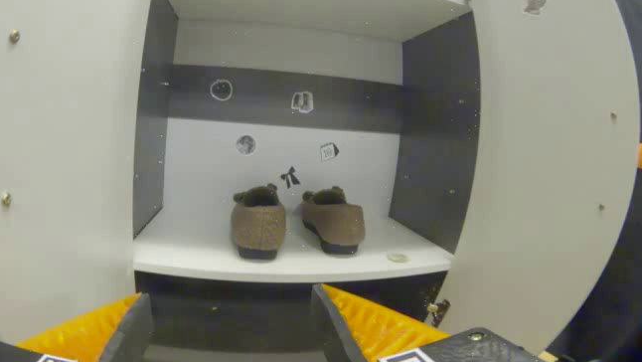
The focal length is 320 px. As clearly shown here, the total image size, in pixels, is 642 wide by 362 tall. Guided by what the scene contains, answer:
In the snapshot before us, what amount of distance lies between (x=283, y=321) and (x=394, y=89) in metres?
0.57

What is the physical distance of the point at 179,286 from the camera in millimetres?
556

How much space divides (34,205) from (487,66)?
1.935 ft

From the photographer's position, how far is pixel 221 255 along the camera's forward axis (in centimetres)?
44.0

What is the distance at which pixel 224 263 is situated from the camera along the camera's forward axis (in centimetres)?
41.5

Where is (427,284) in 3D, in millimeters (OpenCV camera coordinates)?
(217, 226, 560)

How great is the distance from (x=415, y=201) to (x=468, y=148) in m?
0.18

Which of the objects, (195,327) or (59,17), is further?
(195,327)

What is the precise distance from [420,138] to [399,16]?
27.2cm

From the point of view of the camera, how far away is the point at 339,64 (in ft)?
1.99

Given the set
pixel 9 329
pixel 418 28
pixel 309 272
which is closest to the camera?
pixel 9 329

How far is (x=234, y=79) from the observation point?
1.803 feet

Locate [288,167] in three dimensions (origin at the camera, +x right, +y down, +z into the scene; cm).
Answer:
(-6.3, -2.9, 61.9)

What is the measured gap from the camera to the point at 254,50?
0.55m

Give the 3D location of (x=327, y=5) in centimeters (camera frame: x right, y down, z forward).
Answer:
(3.1, -33.1, 46.7)

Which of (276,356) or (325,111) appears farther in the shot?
(325,111)

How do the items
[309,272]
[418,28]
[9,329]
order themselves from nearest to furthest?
[9,329]
[309,272]
[418,28]

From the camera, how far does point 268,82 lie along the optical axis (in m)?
0.57

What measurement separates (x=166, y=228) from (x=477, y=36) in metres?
0.66

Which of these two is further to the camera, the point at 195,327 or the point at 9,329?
the point at 195,327

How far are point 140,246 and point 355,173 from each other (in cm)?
43.9

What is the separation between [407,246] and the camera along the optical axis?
0.55 metres

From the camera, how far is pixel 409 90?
652mm
